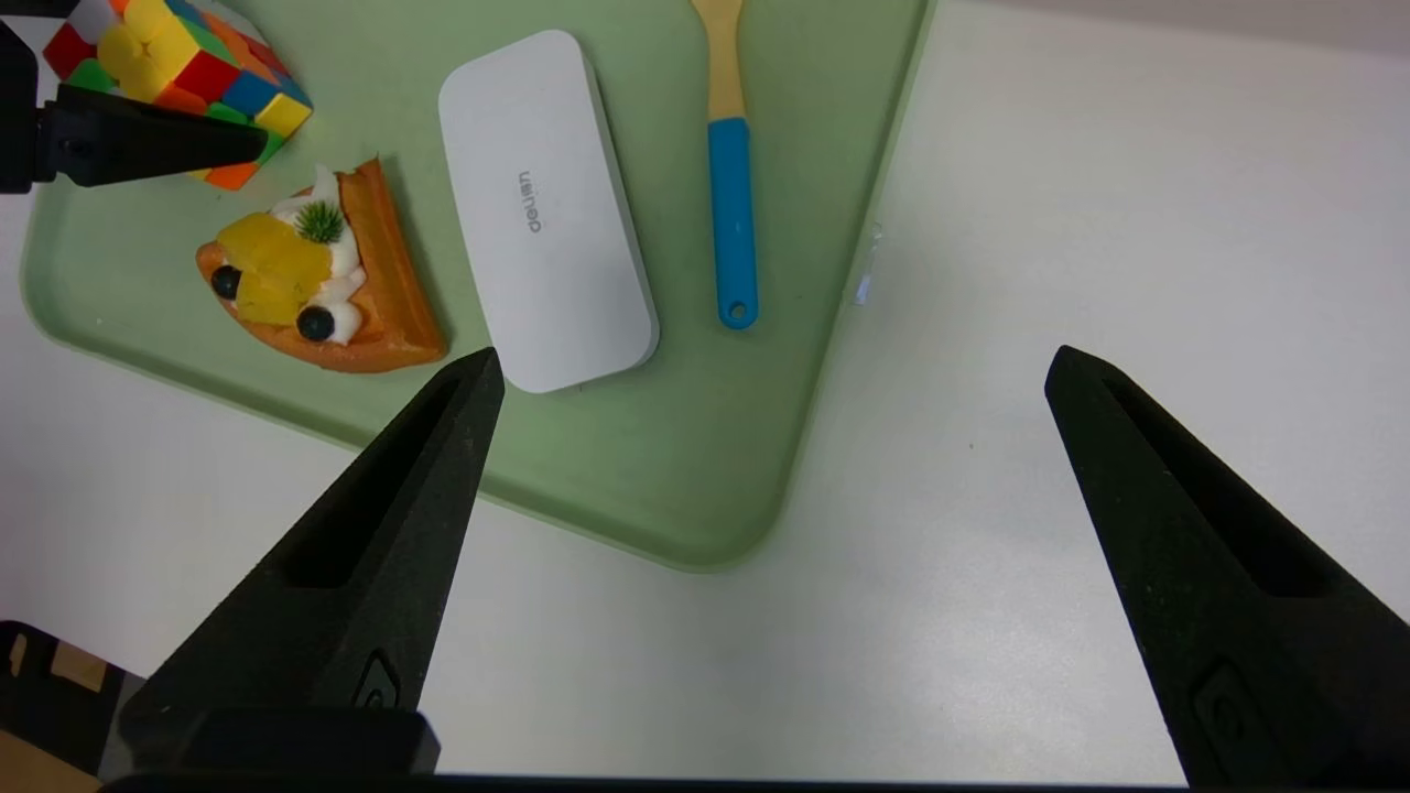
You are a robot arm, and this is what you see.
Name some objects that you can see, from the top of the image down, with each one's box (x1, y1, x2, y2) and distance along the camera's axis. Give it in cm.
1. green tray: [21, 0, 933, 571]; 27.8 cm
2. colorful puzzle cube: [43, 0, 313, 189]; 26.3 cm
3. blue handled wooden utensil: [692, 0, 759, 329]; 25.9 cm
4. white rectangular box: [440, 31, 659, 393]; 25.6 cm
5. toy pizza slice: [196, 159, 447, 373]; 26.1 cm

